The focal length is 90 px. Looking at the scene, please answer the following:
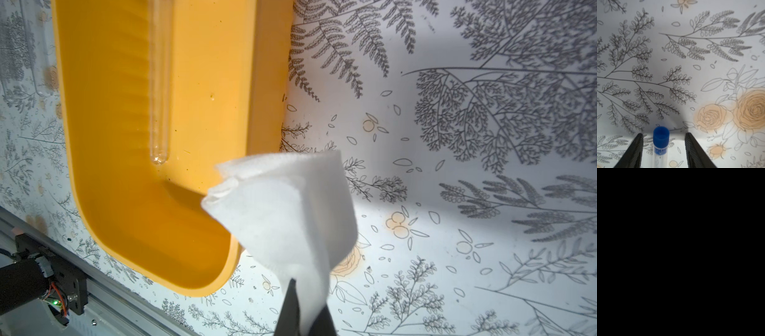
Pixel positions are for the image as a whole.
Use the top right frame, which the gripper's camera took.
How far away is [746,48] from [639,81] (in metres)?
0.094

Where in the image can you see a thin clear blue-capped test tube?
(661,146)

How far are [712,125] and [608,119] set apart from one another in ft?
0.342

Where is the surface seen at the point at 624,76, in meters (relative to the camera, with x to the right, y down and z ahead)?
(-0.050, -0.006, 0.077)

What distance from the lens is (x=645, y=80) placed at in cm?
8.1

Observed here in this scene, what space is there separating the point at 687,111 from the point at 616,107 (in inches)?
2.73

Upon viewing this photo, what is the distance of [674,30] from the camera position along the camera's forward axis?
0.076 meters

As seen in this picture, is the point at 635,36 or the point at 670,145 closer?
the point at 635,36

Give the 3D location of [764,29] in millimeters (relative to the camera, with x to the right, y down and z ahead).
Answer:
(64, -40, 89)

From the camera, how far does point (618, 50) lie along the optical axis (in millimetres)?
71

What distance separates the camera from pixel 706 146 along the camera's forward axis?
0.350 ft

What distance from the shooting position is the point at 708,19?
0.079m

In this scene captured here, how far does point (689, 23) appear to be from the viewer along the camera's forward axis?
0.253 ft

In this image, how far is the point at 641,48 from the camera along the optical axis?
0.245 ft

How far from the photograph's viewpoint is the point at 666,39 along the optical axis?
0.251 ft

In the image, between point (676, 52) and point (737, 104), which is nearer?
point (676, 52)

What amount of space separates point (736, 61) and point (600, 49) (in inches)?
4.57
